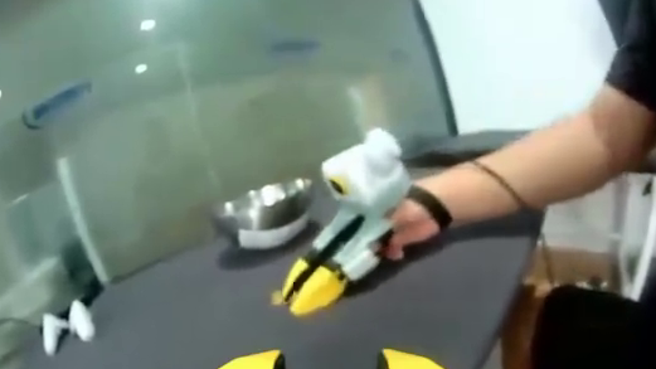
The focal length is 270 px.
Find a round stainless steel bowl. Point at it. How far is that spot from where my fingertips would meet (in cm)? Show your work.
Where the fingertips would meet: at (326, 328), depth ≈ 12.4 cm
Round stainless steel bowl: at (261, 221), depth ≈ 39.5 cm
Ahead = object depth - fingertip depth = 39.5 - 12.4 = 27.1 cm
Right of the fingertips ≈ -10.4 cm
Down from the fingertips ≈ -5.7 cm
Distance = √(ahead² + right² + down²) = √(27.1² + (-10.4)² + (-5.7)²) = 29.6 cm
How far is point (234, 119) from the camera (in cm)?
71.7
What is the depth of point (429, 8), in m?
1.130
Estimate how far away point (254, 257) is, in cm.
45.0
